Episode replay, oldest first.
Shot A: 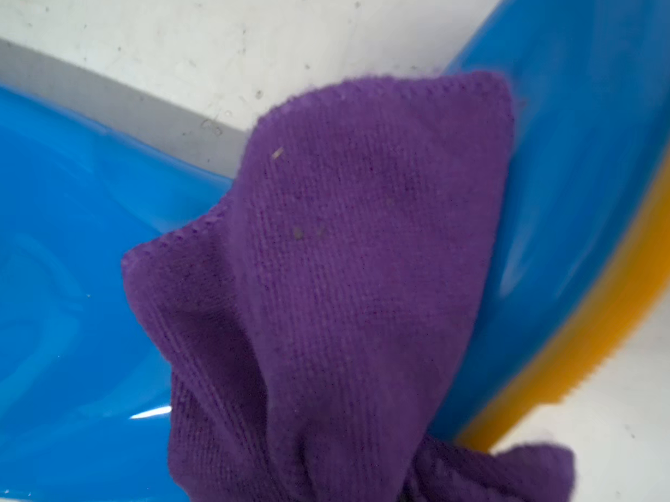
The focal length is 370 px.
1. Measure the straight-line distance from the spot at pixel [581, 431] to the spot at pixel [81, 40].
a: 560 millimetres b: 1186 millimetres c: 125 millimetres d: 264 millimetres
d
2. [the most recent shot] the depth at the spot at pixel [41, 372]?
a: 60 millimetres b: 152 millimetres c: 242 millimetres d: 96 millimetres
b
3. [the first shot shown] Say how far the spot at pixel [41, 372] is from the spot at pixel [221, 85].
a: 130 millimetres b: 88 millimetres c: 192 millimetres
a
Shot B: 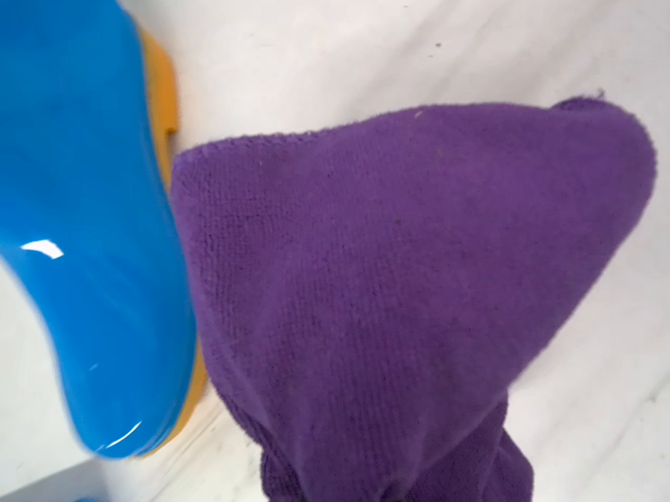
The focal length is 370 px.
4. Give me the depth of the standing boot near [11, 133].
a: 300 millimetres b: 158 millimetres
b
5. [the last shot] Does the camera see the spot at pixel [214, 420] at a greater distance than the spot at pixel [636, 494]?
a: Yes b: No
a
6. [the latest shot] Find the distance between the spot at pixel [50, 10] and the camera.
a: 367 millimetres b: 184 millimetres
b
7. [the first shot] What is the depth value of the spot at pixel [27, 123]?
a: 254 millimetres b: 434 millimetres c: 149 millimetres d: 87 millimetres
c
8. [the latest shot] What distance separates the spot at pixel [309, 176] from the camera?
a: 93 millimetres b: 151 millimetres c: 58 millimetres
a
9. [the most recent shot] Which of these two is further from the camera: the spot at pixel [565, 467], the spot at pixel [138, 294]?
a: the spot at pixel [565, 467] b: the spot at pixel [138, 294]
b
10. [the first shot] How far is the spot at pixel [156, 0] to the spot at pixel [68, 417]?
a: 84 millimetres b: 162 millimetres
b
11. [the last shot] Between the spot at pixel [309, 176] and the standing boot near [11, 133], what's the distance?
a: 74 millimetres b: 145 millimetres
b
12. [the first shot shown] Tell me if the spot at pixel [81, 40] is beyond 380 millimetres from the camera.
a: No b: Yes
a
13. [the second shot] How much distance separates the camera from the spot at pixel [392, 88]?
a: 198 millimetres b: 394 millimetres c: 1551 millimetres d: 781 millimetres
a
